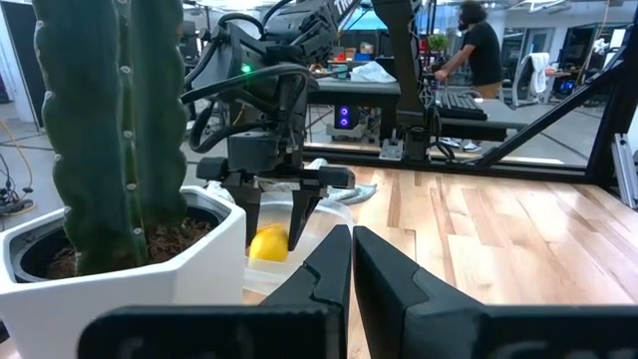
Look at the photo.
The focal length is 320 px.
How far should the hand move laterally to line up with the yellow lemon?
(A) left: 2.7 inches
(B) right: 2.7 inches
(A) left: 2.7 inches
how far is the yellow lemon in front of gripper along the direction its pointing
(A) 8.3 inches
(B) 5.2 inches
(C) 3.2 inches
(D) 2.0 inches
(A) 8.3 inches
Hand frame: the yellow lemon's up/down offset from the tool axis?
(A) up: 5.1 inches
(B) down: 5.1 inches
(B) down: 5.1 inches
